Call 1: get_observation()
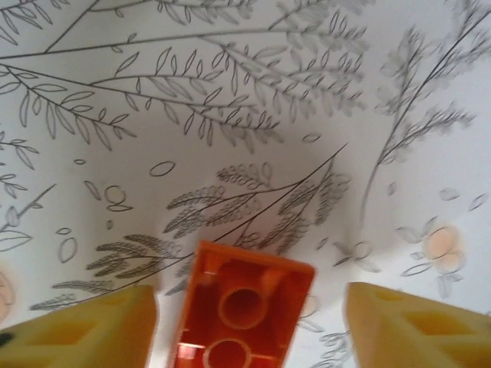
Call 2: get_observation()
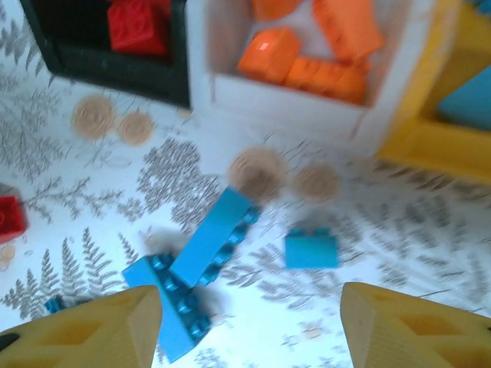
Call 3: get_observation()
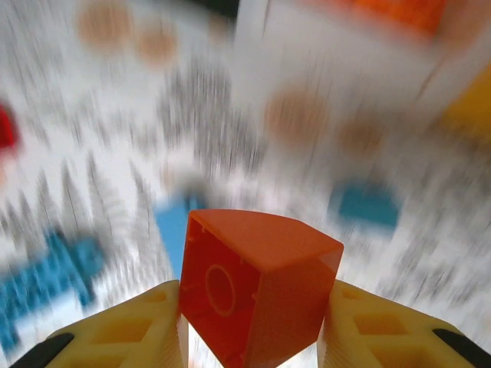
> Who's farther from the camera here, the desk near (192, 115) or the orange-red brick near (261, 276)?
the desk
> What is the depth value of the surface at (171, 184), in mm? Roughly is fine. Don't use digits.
one hundred ninety-nine millimetres
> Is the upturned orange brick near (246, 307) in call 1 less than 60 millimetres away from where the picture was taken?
no
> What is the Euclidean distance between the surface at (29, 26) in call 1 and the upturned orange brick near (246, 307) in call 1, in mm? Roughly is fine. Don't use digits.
one hundred two millimetres
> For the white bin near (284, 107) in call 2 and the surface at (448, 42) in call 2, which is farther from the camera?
the white bin near (284, 107) in call 2
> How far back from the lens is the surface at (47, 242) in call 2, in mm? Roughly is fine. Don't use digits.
two hundred thirty-six millimetres
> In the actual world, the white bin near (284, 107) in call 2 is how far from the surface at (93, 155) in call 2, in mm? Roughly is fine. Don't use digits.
one hundred sixty-one millimetres
